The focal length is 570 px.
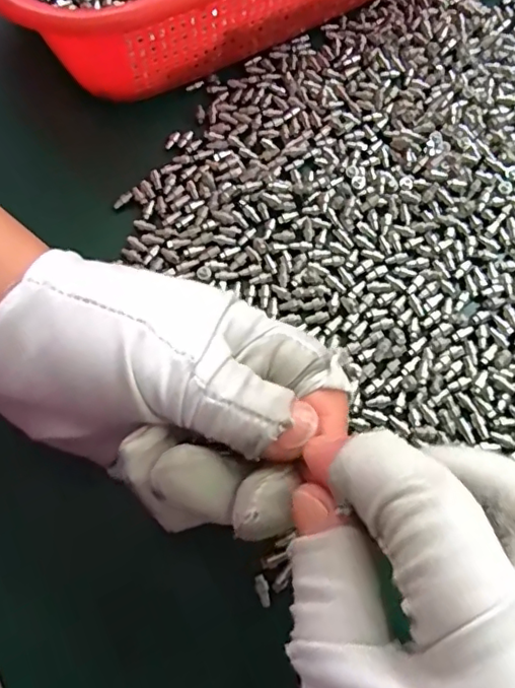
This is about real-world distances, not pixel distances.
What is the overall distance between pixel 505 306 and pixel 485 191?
5.4 cm

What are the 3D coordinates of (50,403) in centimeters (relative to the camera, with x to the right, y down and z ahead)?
(-6.4, 1.6, 18.4)

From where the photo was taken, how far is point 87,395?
7.08 inches

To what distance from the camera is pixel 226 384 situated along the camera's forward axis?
6.73 inches

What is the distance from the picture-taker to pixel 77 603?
12.26 inches

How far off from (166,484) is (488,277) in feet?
0.52

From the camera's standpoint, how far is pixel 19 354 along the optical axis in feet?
0.57

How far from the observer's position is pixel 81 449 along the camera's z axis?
0.20m

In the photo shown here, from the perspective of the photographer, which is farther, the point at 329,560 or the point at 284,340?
the point at 284,340

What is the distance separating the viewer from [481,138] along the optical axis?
252mm

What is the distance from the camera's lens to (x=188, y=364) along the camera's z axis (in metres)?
0.17

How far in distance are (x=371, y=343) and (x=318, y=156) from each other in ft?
0.30

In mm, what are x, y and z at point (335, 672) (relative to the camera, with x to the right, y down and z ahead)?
(17, 67, 137)

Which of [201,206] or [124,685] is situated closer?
[201,206]

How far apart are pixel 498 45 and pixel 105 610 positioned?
0.35 meters

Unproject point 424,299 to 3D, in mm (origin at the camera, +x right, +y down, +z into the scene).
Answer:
(70, -21, 239)

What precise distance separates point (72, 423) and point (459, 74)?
9.40 inches

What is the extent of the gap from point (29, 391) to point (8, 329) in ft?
0.07

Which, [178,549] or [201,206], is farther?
[178,549]

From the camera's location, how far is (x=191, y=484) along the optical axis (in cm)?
17.2

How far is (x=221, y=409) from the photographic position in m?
0.17

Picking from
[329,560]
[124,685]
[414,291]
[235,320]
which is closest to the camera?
[329,560]

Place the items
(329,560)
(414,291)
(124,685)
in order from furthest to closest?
(124,685), (414,291), (329,560)
